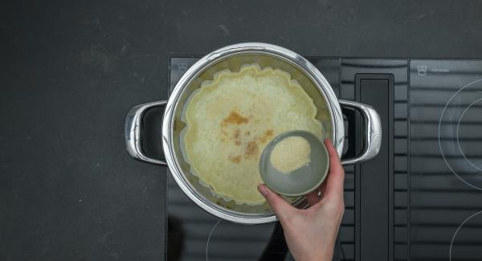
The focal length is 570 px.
Would the pot rim make it through a 10 centimetres-wide passage?
no
Would the stainless steel pot at 234,64 make it through a 80 centimetres-wide passage?
yes
Would the small gray bowl make it through a 6 centimetres-wide passage?
no
The pastry dough in pot at 242,128, length end to end? I need it in centimeters.
22.2 centimetres.
